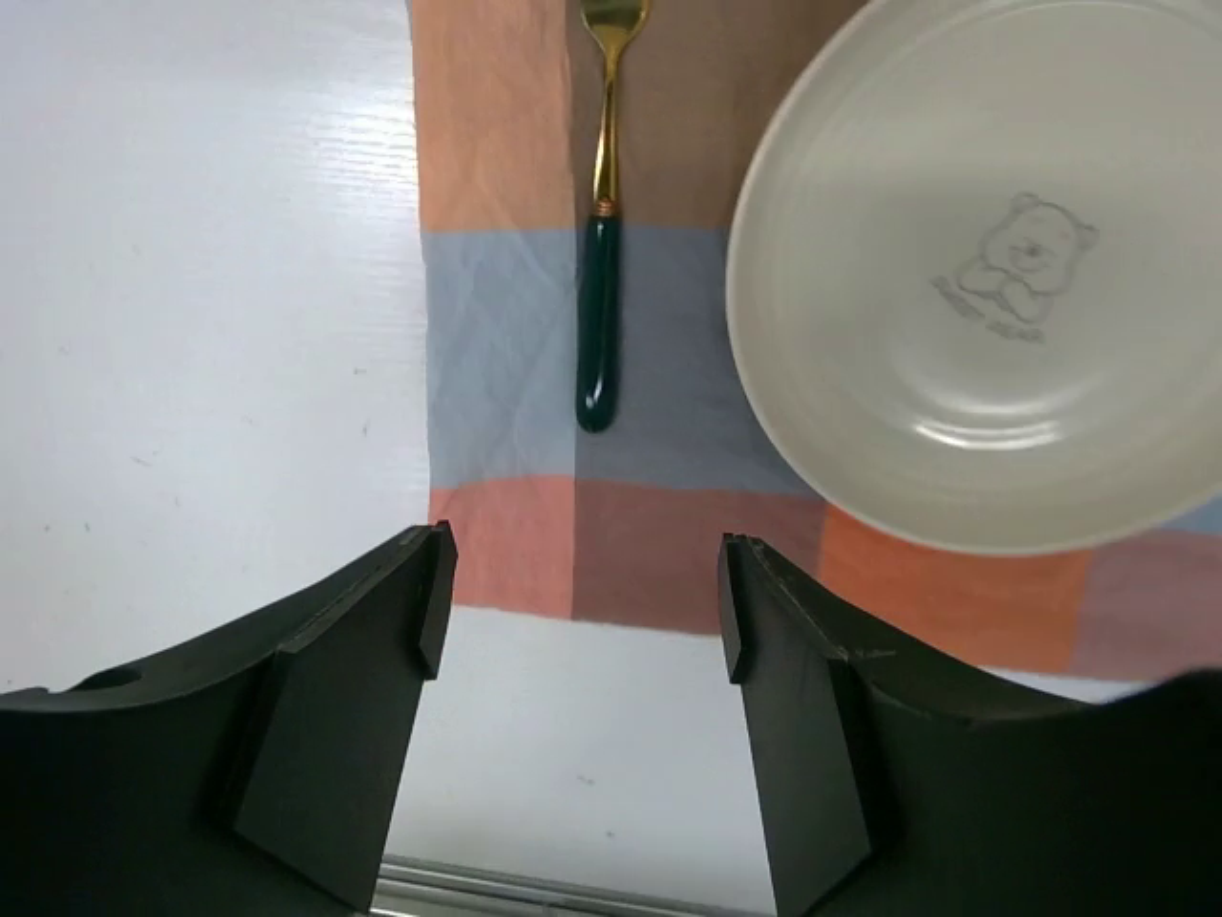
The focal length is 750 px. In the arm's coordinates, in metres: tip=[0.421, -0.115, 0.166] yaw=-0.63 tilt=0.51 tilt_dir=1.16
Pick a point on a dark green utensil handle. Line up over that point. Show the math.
Dark green utensil handle: at (600, 258)
Where the gripper would land: (645, 365)
Error right in the image ≈ -0.015 m
Error up in the image ≈ 0.040 m
Image right, in the arm's axes = (cos(yaw), sin(yaw)) = (cos(-0.63), sin(-0.63)) = (0.808, -0.589)
Image up, in the arm's axes = (-sin(yaw), cos(yaw)) = (0.589, 0.808)
Move = error right × image right + error up × image up = -0.015 × (0.808, -0.589) + 0.040 × (0.589, 0.808) = (0.011, 0.041) m
New position = tip + move = (0.421, -0.115) + (0.011, 0.041) = (0.432, -0.074) m
Length of the move = √(0.011² + 0.041²) = 0.042 m
Lined up before the move (within 0.02 m)? 0.042 ≥ 0.02, so no
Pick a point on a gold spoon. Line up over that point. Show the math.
Gold spoon: at (600, 362)
Where the gripper would land: (645, 365)
Error right in the image ≈ -0.016 m
Error up in the image ≈ 0.002 m
Image right, in the arm's axes = (cos(yaw), sin(yaw)) = (cos(-0.63), sin(-0.63)) = (0.808, -0.589)
Image up, in the arm's axes = (-sin(yaw), cos(yaw)) = (0.589, 0.808)
Move = error right × image right + error up × image up = -0.016 × (0.808, -0.589) + 0.002 × (0.589, 0.808) = (-0.012, 0.011) m
New position = tip + move = (0.421, -0.115) + (-0.012, 0.011) = (0.409, -0.104) m
Length of the move = √((-0.012)² + 0.011²) = 0.016 m
Lined up before the move (within 0.02 m)? 0.016 < 0.02, so yes
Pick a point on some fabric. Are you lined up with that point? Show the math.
Fabric: at (579, 526)
Where the gripper would land: (645, 365)
Error right in the image ≈ -0.026 m
Error up in the image ≈ -0.072 m
Image right, in the arm's axes = (cos(yaw), sin(yaw)) = (cos(-0.63), sin(-0.63)) = (0.808, -0.589)
Image up, in the arm's axes = (-sin(yaw), cos(yaw)) = (0.589, 0.808)
Move = error right × image right + error up × image up = -0.026 × (0.808, -0.589) + (-0.072) × (0.589, 0.808) = (-0.063, -0.043) m
New position = tip + move = (0.421, -0.115) + (-0.063, -0.043) = (0.358, -0.158) m
Length of the move = √((-0.063)² + (-0.043)²) = 0.076 m
Lined up (within 0.02 m)? 0.076 ≥ 0.02, so no
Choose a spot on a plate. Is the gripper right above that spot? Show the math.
Plate: at (974, 285)
Where the gripper would land: (645, 365)
Error right in the image ≈ 0.113 m
Error up in the image ≈ 0.033 m
Image right, in the arm's axes = (cos(yaw), sin(yaw)) = (cos(-0.63), sin(-0.63)) = (0.808, -0.589)
Image up, in the arm's axes = (-sin(yaw), cos(yaw)) = (0.589, 0.808)
Move = error right × image right + error up × image up = 0.113 × (0.808, -0.589) + 0.033 × (0.589, 0.808) = (0.111, -0.040) m
New position = tip + move = (0.421, -0.115) + (0.111, -0.040) = (0.532, -0.155) m
Length of the move = √(0.111² + (-0.040)²) = 0.118 m
Lined up (within 0.02 m)? 0.118 ≥ 0.02, so no
